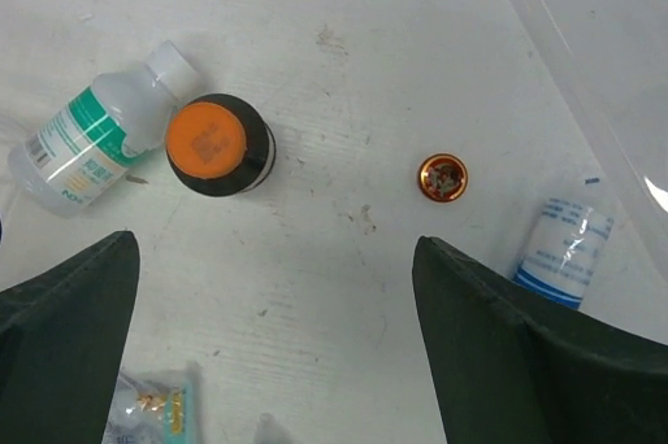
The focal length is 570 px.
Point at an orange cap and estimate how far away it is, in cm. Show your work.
Position in the image: (205, 135)
Opposite edges: (171, 123), (242, 158)
Size in the image = √((242 - 171)² + (158 - 123)²) = 79 px
Real size ≈ 3.0 cm
Distance = focal length · real size / size in the image = 570 · 3.0 / 79 = 21.6 cm
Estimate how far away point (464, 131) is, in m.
0.304
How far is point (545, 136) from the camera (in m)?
0.302
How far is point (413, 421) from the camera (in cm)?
30.5
